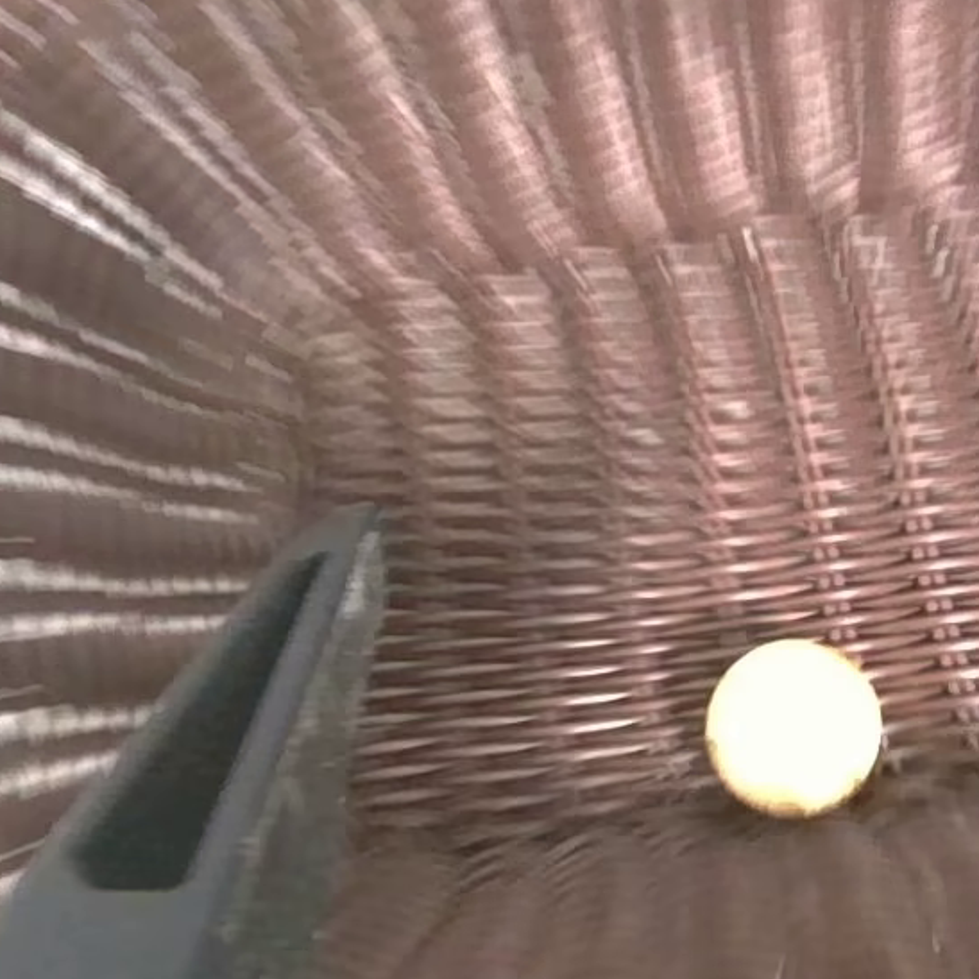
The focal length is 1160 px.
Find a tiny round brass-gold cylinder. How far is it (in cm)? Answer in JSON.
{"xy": [793, 727], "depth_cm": 25.0}
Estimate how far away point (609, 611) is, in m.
0.273
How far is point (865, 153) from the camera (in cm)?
26.2
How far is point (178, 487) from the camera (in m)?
0.245
